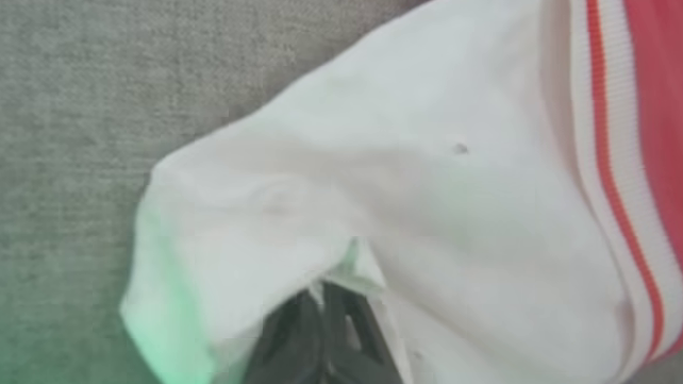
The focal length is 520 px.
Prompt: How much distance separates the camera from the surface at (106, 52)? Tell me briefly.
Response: About 9.1 cm from the camera.

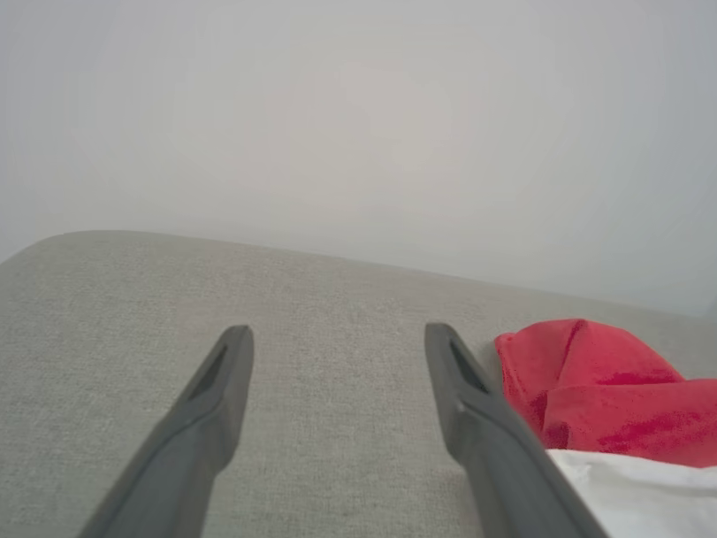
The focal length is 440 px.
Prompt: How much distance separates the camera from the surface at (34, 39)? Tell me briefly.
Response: About 49.4 cm from the camera.

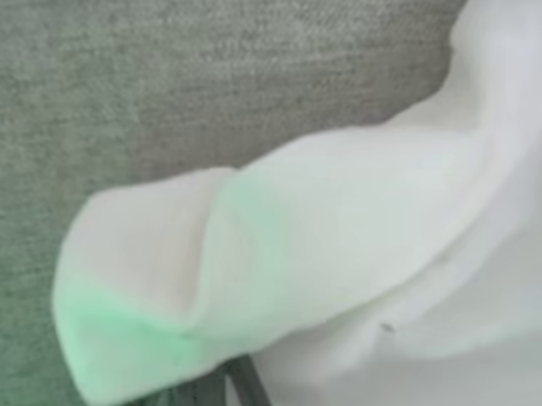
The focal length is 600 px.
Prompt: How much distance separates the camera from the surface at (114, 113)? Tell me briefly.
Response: About 9.5 cm from the camera.

